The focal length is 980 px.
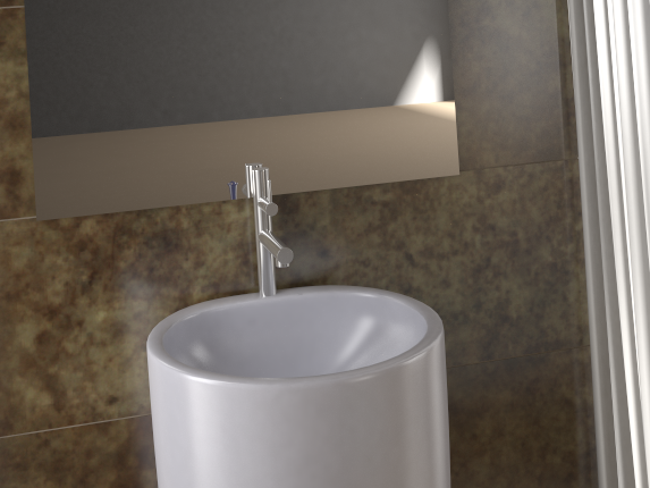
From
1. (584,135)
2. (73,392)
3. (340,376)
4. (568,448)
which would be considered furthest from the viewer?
(568,448)

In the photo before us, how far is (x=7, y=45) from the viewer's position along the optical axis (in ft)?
5.27

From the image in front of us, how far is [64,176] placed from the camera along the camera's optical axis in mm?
1671

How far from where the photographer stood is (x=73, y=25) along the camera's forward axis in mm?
1618

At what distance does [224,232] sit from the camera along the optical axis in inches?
70.1

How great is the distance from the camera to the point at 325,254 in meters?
1.84

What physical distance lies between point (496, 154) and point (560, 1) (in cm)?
32

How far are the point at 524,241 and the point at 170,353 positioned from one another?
72 centimetres

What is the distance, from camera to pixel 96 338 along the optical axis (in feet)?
5.77

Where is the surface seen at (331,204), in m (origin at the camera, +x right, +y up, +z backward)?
(0.01, 0.07, -1.83)

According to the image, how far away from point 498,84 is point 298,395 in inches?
30.3

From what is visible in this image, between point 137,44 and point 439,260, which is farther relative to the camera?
point 439,260

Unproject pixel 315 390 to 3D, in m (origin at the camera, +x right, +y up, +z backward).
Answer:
(-0.01, -0.19, -1.40)

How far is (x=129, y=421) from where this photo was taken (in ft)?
5.92

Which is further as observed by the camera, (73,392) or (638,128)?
(638,128)

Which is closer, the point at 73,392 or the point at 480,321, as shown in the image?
the point at 73,392

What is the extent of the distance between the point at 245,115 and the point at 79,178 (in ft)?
1.00

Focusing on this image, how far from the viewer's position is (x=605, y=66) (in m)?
1.89

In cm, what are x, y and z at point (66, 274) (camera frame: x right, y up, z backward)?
(-44, -5, -172)

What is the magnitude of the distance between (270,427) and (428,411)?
240 mm

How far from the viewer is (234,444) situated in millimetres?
1431

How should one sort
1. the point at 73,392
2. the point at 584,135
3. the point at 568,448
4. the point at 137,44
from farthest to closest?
1. the point at 568,448
2. the point at 584,135
3. the point at 73,392
4. the point at 137,44

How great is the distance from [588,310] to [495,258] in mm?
208
